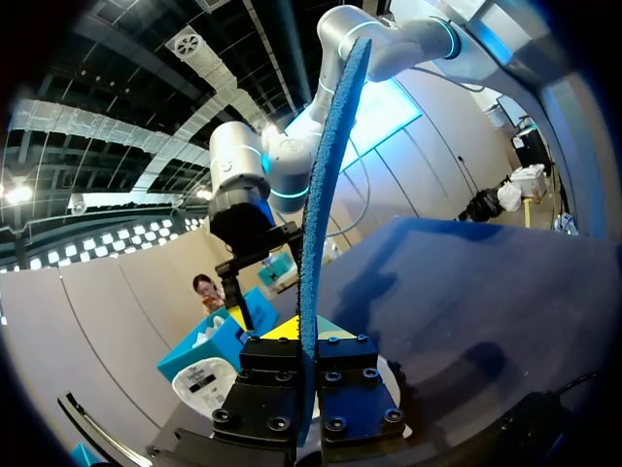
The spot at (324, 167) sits 65 mm from the camera.
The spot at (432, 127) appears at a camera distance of 1705 mm.
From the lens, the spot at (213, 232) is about 227 mm away.
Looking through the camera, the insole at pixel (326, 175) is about 66 mm away.
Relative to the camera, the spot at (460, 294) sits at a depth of 249 mm.
